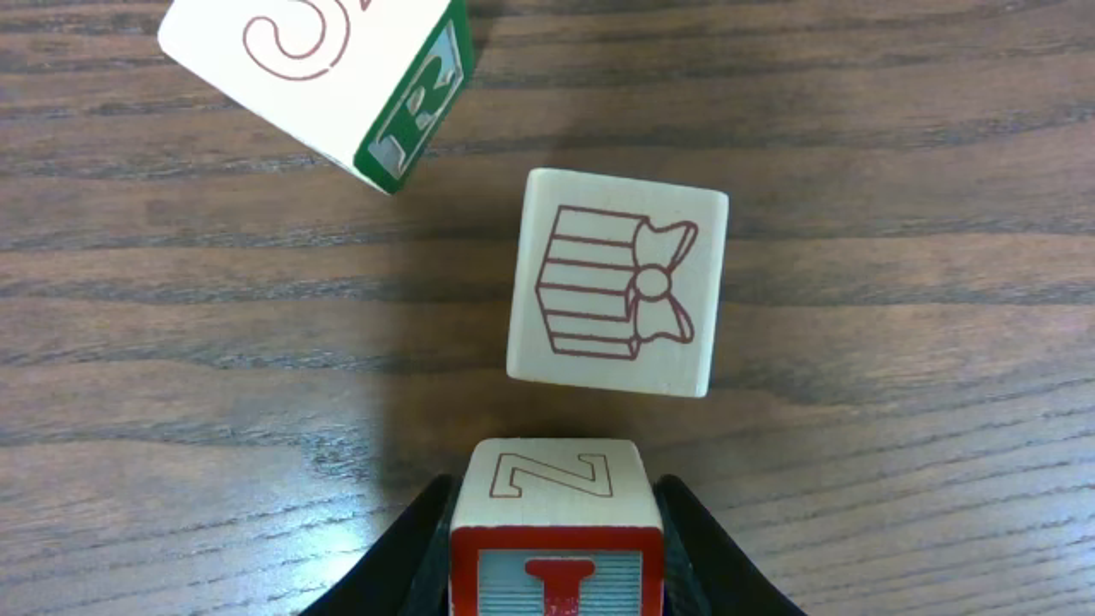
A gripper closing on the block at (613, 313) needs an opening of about 2.9 cm.
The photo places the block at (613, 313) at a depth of 7.9 cm.
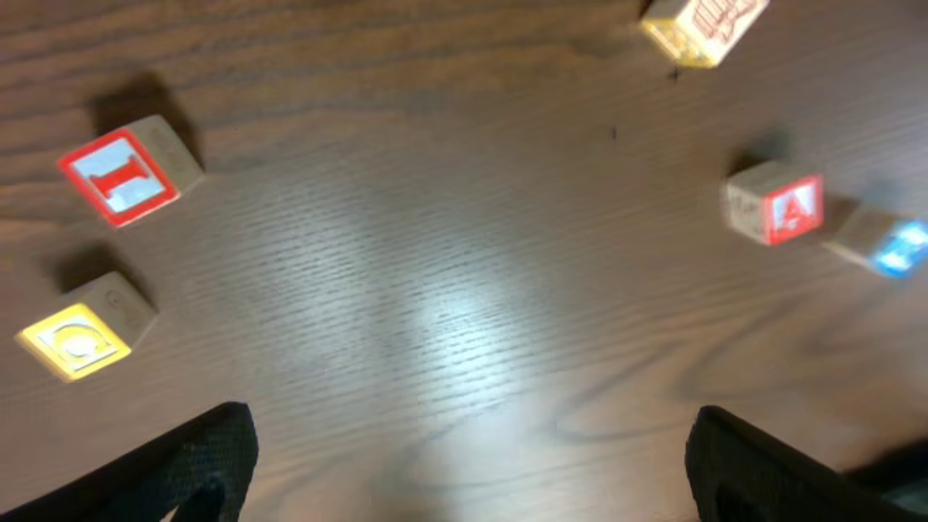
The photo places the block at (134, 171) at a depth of 17.1 cm.
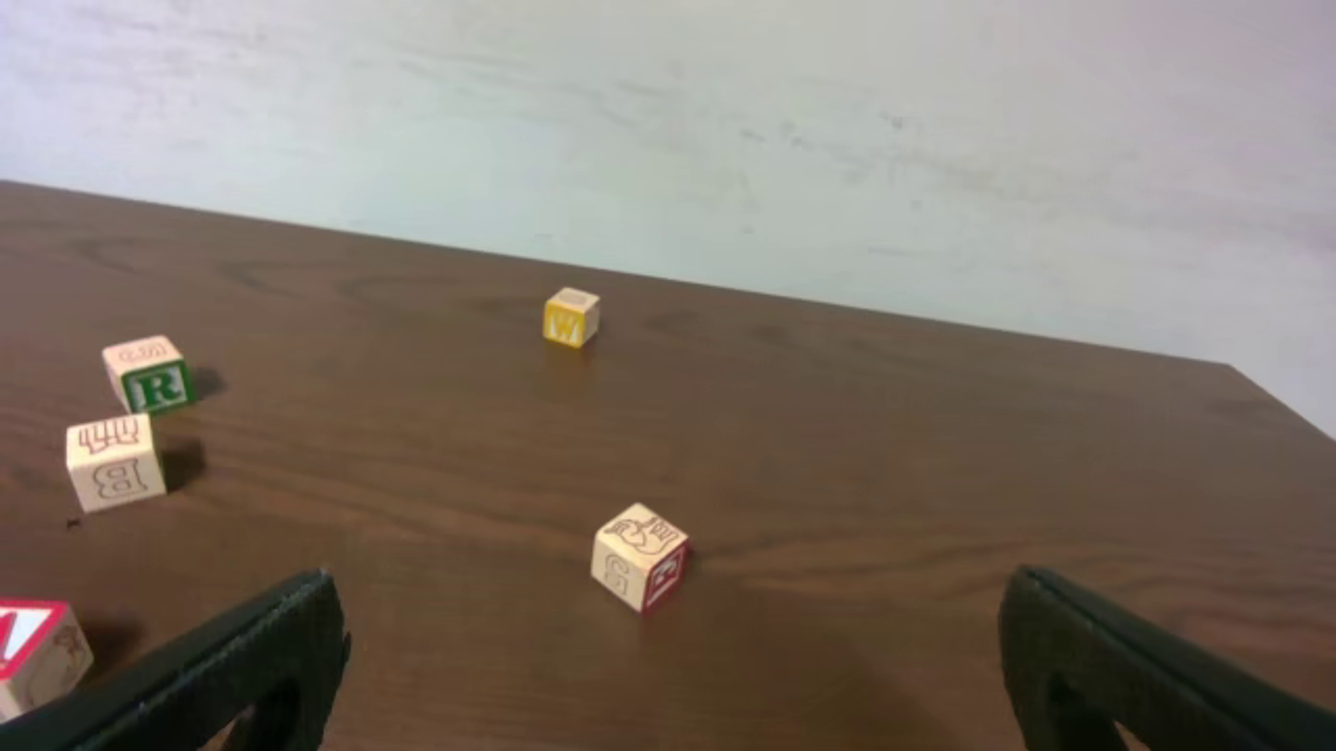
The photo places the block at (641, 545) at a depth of 29.2 cm.
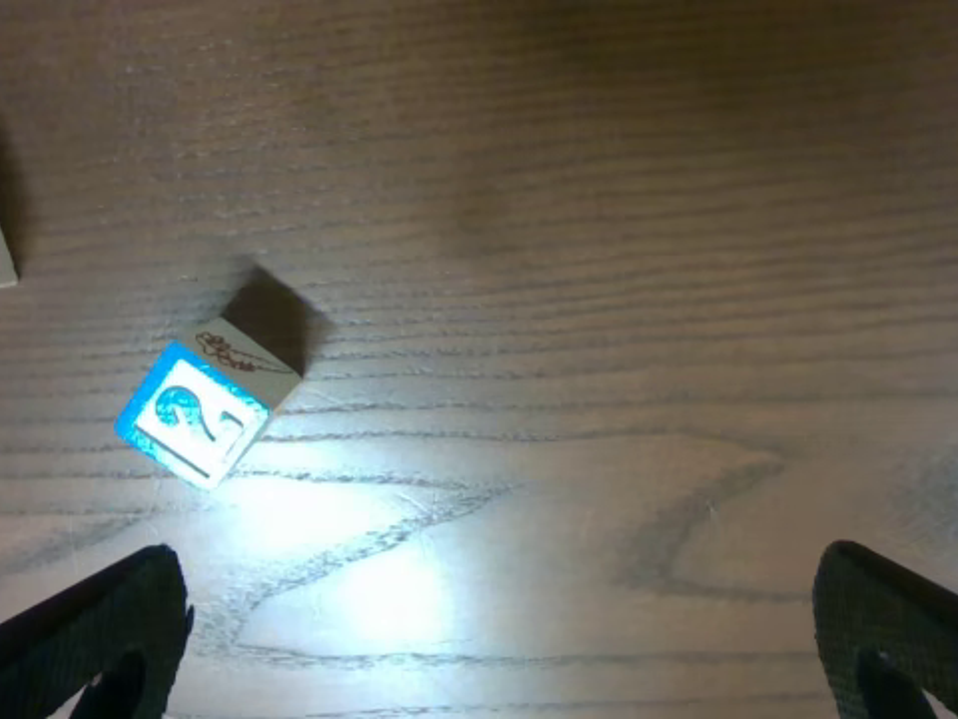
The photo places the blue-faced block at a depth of 15.7 cm.
